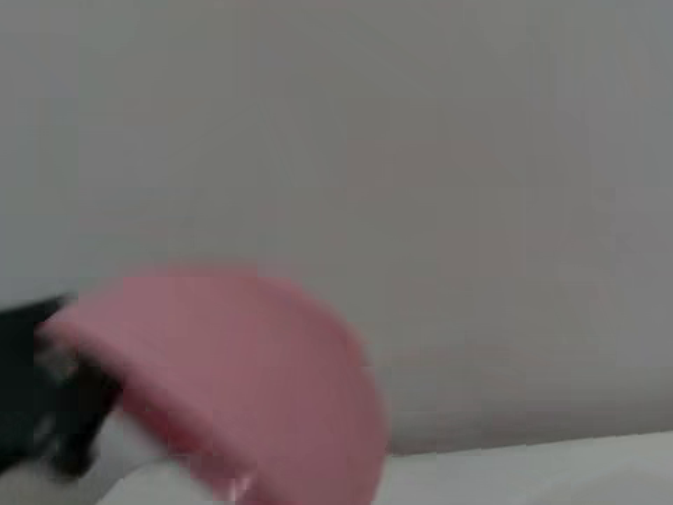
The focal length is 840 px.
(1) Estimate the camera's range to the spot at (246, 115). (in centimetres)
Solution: ~52.9 centimetres
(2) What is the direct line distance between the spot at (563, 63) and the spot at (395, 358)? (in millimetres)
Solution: ~250 millimetres
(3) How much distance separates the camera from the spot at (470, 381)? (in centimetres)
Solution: ~58.9 centimetres
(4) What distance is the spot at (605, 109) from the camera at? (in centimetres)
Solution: ~45.0 centimetres
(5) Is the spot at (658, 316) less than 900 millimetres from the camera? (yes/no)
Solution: yes
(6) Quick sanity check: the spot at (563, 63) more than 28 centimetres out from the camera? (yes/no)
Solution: yes
